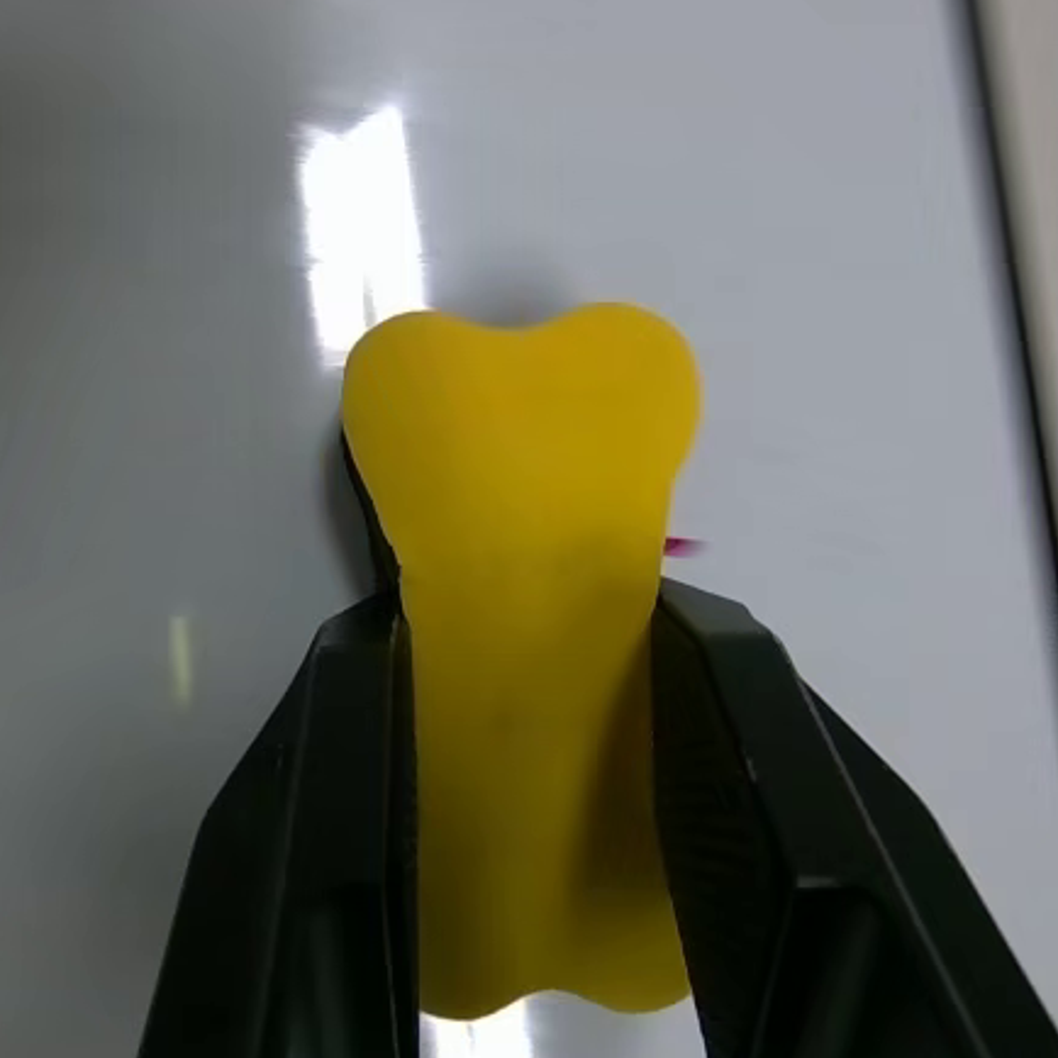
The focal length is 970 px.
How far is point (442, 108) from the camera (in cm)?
11.3
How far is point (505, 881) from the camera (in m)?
0.090
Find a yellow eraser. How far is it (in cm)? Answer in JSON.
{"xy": [527, 659], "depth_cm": 8.8}
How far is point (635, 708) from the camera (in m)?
0.090
